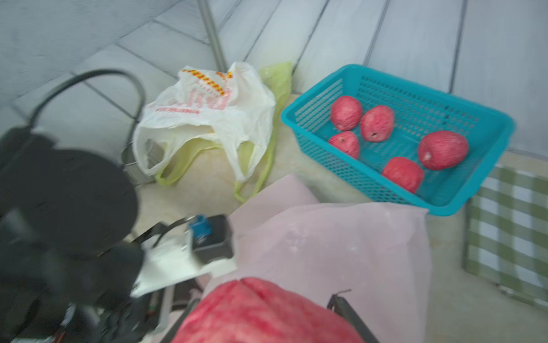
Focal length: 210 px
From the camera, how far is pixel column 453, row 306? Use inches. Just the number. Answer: 12.1
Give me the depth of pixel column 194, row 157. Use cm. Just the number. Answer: 55.4
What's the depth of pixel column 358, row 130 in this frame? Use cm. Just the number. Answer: 52.3
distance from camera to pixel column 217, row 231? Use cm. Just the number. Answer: 17.8
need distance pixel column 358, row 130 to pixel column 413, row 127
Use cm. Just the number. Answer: 11.5
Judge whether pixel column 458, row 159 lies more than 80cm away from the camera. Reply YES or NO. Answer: NO.
